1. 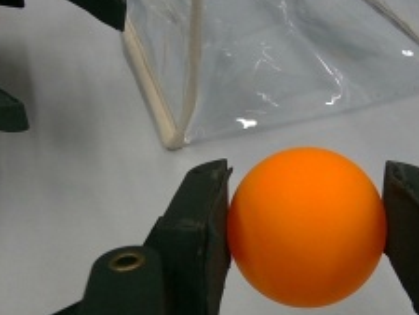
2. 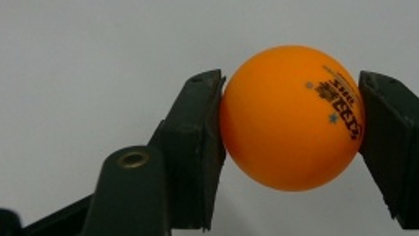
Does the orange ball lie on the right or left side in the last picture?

right

